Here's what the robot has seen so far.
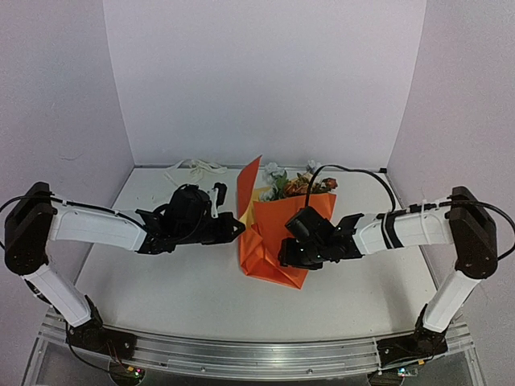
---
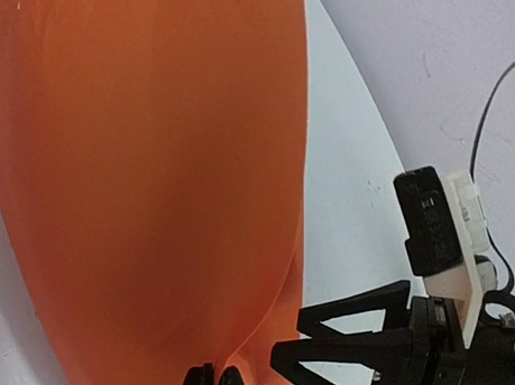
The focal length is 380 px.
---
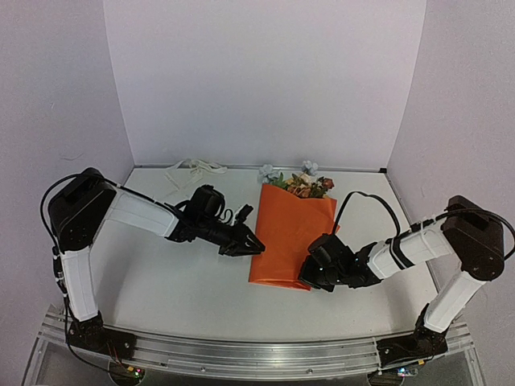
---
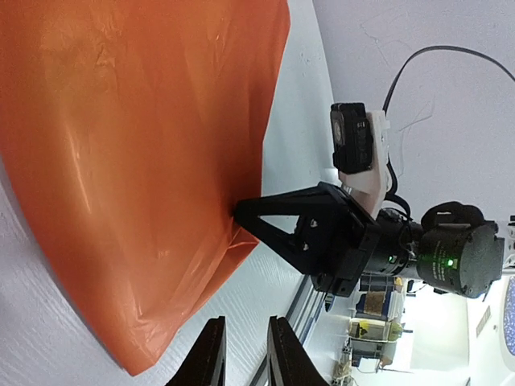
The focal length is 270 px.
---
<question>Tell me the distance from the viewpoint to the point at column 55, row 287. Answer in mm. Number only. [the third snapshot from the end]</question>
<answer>188</answer>
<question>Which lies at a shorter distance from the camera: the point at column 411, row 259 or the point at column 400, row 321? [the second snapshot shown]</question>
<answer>point at column 411, row 259</answer>
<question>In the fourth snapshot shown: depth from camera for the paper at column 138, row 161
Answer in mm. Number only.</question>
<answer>142</answer>
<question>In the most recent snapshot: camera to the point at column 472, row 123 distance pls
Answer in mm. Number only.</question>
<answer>453</answer>
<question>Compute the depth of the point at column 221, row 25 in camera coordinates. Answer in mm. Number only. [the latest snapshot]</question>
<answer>192</answer>
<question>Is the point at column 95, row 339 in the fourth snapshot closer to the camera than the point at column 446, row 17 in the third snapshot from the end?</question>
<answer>Yes</answer>
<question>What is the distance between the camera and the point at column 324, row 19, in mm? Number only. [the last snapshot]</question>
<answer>484</answer>
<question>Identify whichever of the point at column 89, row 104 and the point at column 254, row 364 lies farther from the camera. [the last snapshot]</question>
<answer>point at column 254, row 364</answer>
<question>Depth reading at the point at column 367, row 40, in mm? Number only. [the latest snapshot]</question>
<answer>472</answer>
